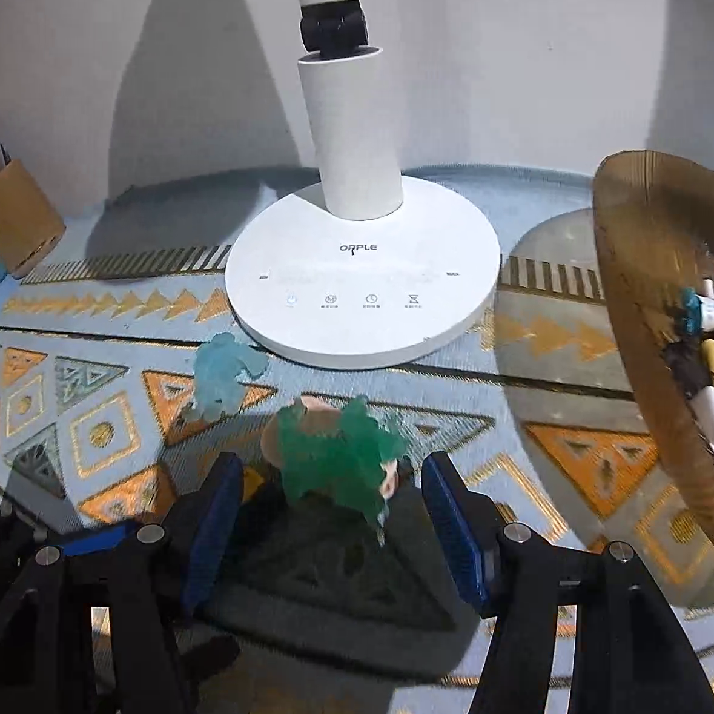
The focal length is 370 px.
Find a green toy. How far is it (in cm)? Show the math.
Position in the image: (340, 463)
Opposite edges: (279, 436), (383, 466)
Apparent span = √((383 - 279)² + (466 - 436)²) = 108 px
Physical span ≈ 3.9 cm
Distance = focal length · physical span / apparent span = 370 · 3.9 / 108 = 13.4 cm
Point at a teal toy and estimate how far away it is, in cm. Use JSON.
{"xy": [222, 359], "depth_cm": 16.9}
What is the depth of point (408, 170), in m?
0.249
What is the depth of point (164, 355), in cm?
20.2
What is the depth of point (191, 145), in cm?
27.3
